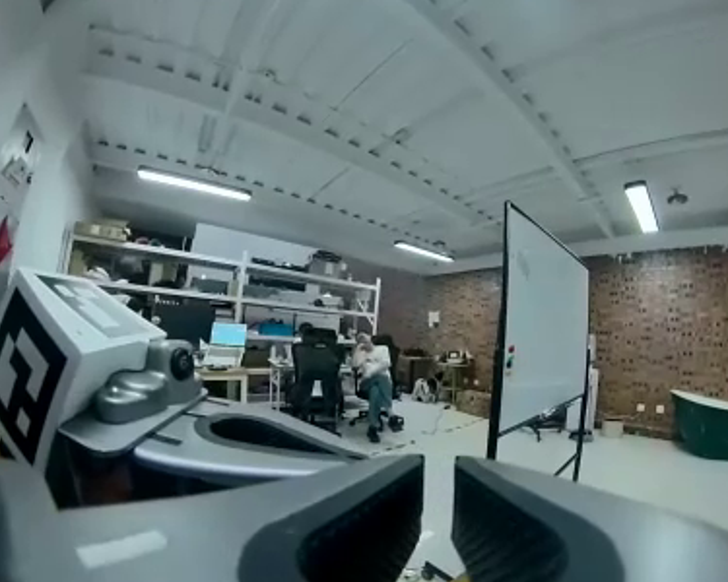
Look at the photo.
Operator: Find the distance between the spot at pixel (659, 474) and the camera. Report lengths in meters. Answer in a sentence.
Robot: The spot at pixel (659, 474) is at a depth of 1.429 m.
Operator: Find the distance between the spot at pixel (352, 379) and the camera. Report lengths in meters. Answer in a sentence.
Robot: The z-distance from the camera to the spot at pixel (352, 379) is 3.986 m.
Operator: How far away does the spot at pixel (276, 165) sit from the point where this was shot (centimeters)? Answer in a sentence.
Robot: The z-distance from the camera to the spot at pixel (276, 165) is 331.4 cm.
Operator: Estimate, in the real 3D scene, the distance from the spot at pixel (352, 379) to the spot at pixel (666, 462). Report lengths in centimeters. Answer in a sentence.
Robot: A straight line from the spot at pixel (352, 379) to the spot at pixel (666, 462) would be 387.9 cm long.
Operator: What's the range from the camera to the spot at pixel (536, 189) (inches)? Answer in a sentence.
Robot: Measured from the camera, the spot at pixel (536, 189) is 111.3 in away.
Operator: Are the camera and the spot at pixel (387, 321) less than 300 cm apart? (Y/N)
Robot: N
